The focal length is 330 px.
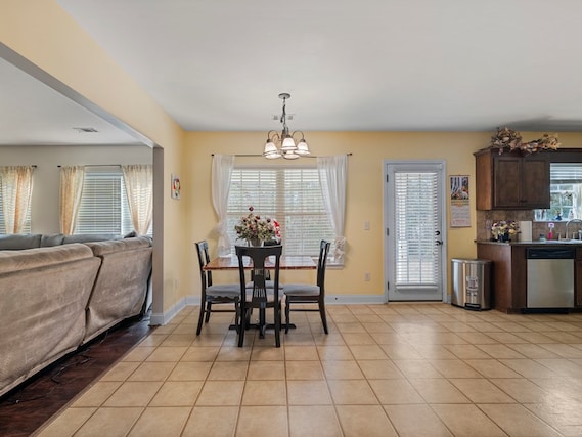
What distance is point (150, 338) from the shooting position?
3.43 metres

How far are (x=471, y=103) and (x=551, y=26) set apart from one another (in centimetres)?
153

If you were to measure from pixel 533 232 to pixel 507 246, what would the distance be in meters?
1.00

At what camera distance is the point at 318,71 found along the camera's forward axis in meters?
3.02

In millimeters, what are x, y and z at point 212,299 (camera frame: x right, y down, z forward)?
(-837, 855, 3475)

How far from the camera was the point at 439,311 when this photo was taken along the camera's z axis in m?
4.56

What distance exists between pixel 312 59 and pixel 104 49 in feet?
5.49

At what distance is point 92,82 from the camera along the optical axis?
2404mm

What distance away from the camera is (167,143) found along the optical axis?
4086mm

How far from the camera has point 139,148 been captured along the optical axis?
5780 millimetres

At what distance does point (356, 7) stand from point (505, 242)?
4.00 metres

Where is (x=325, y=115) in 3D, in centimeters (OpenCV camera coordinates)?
(44, -131, 423)

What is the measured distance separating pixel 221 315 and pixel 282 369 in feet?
5.83

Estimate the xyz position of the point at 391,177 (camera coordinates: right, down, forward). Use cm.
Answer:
(150, -61, 504)

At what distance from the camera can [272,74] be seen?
10.0ft

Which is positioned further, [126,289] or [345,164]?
[345,164]

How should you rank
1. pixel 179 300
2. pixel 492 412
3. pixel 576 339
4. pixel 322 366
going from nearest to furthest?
1. pixel 492 412
2. pixel 322 366
3. pixel 576 339
4. pixel 179 300

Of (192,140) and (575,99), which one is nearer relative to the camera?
(575,99)

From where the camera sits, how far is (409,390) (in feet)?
7.90

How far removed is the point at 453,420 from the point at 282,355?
56.1 inches

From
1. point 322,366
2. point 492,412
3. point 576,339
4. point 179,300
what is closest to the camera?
point 492,412

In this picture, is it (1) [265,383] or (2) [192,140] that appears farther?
(2) [192,140]

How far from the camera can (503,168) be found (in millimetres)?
4751
